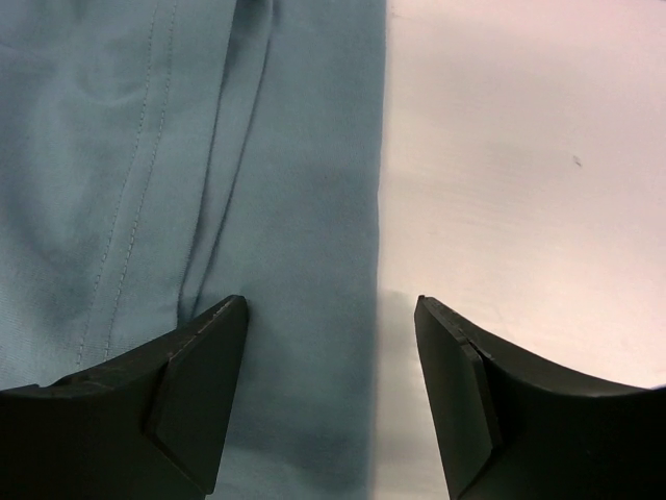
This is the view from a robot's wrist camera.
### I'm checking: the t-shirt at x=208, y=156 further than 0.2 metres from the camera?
No.

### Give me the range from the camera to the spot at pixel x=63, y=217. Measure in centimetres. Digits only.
14.6

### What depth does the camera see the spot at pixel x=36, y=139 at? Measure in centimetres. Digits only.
15.2

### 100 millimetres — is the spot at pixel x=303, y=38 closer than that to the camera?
No.

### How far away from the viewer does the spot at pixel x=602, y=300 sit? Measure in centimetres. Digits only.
16.9

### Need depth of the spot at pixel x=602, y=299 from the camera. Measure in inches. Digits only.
6.6

